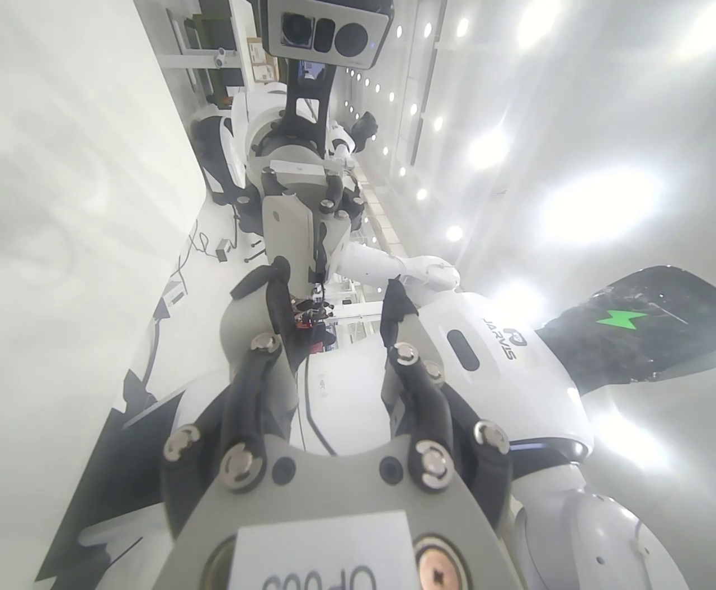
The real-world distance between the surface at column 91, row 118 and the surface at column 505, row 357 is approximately 0.64 m.
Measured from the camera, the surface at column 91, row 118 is 0.32 m away.
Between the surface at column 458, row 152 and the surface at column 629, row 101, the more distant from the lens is the surface at column 458, row 152.
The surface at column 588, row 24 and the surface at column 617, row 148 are 1.37 m apart.
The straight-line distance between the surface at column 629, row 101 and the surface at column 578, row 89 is 0.55 m.
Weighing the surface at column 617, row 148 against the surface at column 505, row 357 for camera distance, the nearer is the surface at column 505, row 357.
